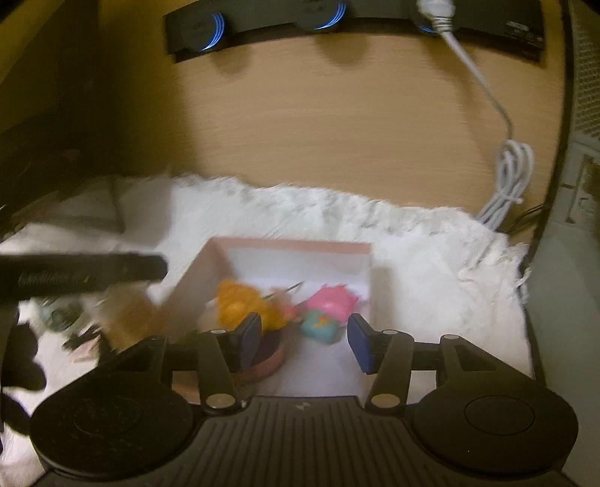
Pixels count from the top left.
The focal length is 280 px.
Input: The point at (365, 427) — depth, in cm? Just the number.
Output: 4.9
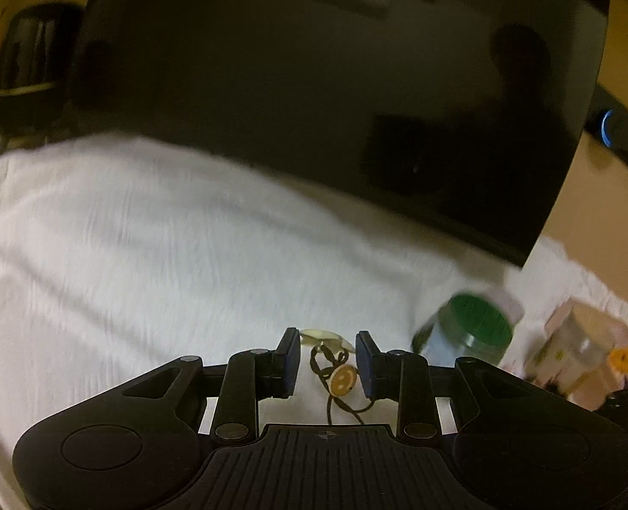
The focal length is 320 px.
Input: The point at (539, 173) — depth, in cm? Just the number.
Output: 27.8
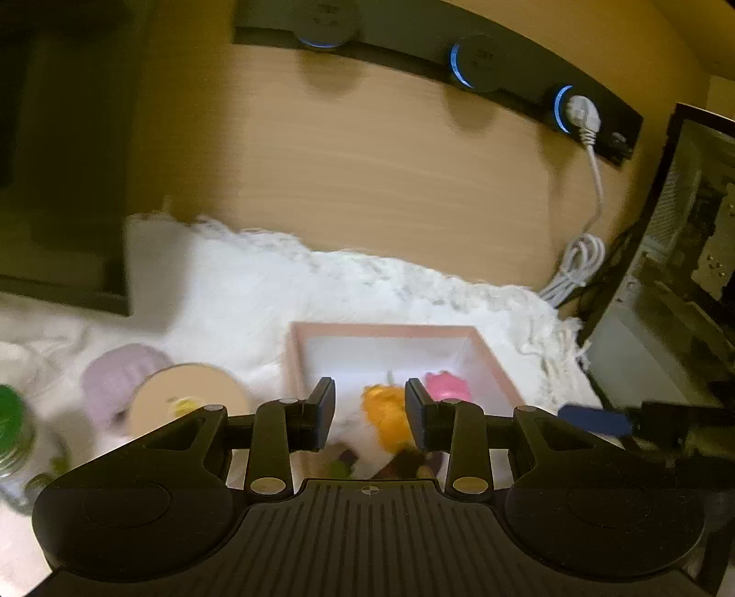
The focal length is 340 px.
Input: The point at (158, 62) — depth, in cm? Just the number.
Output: 22.9
